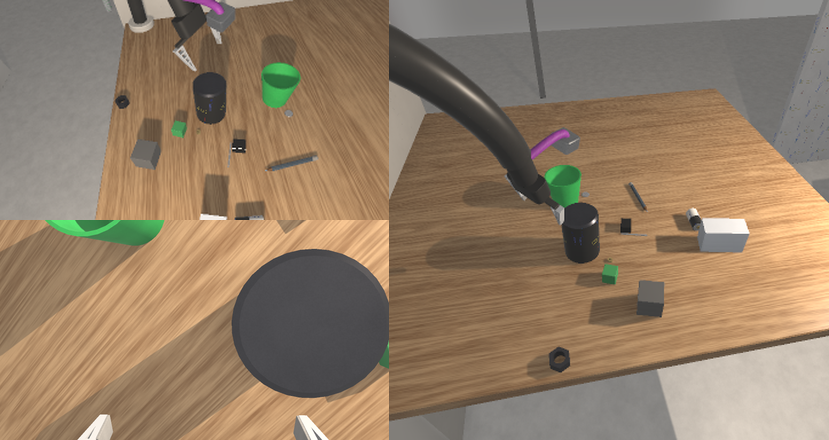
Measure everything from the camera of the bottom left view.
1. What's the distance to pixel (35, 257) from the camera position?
27.2 centimeters
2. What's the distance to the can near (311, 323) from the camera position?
12.2 centimeters
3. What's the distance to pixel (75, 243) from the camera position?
26.2 centimeters
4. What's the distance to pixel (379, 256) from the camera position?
21.1 centimeters
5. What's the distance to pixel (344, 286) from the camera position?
11.8 centimeters
